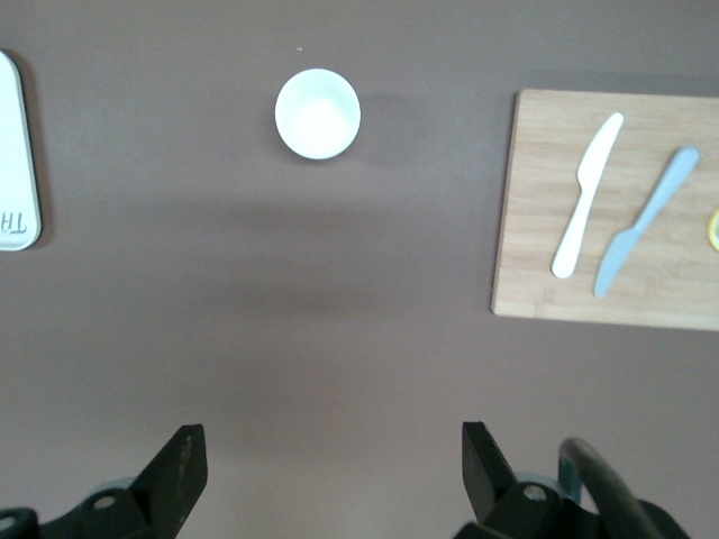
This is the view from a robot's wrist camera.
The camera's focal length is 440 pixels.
How far above or below the gripper's pointing line does the wooden cutting board near x=611, y=215 sit in the in-hand camera? (Unit: meters) Format: JSON Use signs: + is down.
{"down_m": -0.085}
Looking at the image, is the wooden cutting board near x=611, y=215 situated on the gripper's left or right? Format: JSON
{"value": "right"}
Tell me the distance from the viewpoint to the wooden cutting board near x=611, y=215. (Unit: meters) Format: JSON
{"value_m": 0.453}
